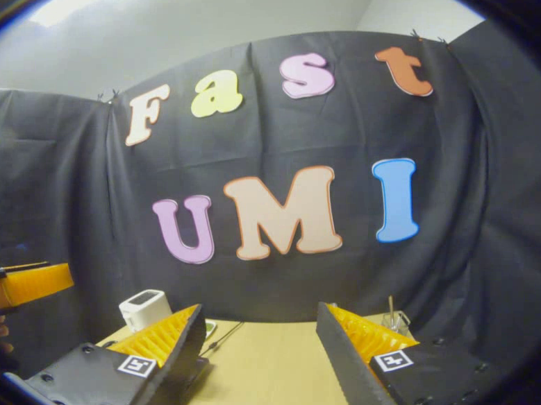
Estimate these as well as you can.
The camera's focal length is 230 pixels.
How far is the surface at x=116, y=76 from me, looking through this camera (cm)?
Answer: 93.0 cm.
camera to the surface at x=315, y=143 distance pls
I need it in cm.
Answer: 71.1 cm.
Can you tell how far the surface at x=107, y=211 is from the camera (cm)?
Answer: 88.4 cm.
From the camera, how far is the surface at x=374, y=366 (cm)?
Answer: 6.1 cm.
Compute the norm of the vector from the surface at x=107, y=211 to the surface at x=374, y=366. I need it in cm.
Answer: 117.6 cm.
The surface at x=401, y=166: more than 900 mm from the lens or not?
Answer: No.
